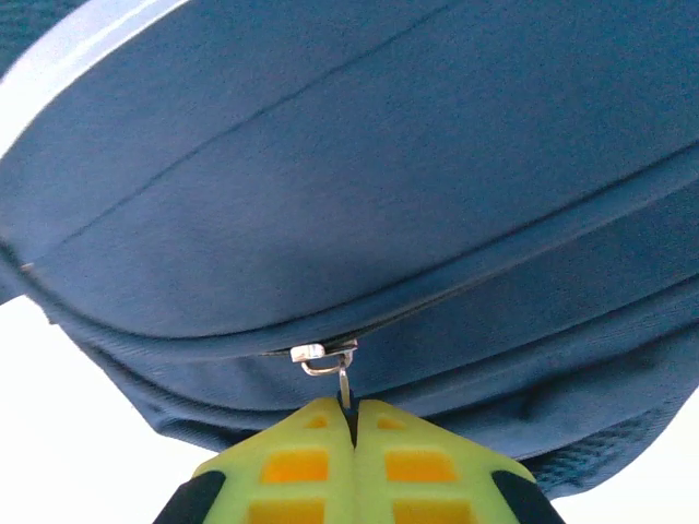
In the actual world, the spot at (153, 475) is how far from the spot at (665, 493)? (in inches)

9.7 inches

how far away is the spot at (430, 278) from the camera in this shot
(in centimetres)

The spot at (430, 278) sits about 10.9 centimetres away.

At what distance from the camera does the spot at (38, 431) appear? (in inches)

Somewhere near 8.4 inches.

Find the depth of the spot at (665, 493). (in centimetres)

It's roughly 19.8 centimetres from the lens.

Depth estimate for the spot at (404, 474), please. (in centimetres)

Approximately 7.0 centimetres.

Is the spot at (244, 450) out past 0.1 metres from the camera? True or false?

false

